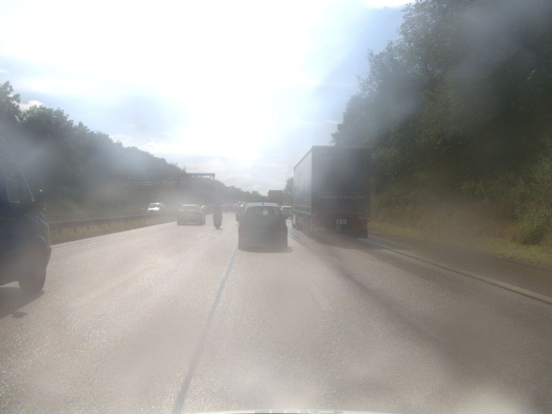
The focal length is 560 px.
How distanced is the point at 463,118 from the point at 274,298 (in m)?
25.6

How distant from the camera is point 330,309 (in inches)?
329

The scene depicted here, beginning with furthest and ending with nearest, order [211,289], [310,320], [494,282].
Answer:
[494,282] > [211,289] > [310,320]

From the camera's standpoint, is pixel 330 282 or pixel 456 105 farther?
pixel 456 105

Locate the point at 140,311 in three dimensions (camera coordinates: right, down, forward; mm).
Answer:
(-1930, 1426, 7949)

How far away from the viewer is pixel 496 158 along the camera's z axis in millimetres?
37175

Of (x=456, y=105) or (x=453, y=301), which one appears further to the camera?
(x=456, y=105)

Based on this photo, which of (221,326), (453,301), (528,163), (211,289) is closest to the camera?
(221,326)

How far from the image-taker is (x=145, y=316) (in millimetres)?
7681

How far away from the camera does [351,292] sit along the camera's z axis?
9973 millimetres

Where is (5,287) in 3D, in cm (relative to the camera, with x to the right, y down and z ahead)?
(-401, 113, 821)

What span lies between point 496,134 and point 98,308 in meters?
34.9

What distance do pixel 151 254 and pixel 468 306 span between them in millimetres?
10779

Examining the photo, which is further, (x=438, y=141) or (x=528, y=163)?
(x=438, y=141)

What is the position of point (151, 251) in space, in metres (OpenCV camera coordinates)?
(-4.15, 1.41, 18.52)

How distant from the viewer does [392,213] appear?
47637mm

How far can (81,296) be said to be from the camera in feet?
30.2

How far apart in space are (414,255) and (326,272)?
5790 mm

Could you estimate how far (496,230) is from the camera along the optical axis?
1035 inches

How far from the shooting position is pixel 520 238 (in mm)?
23273

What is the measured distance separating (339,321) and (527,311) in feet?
9.90

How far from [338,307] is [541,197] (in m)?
18.3

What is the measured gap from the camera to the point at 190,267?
13.7 m
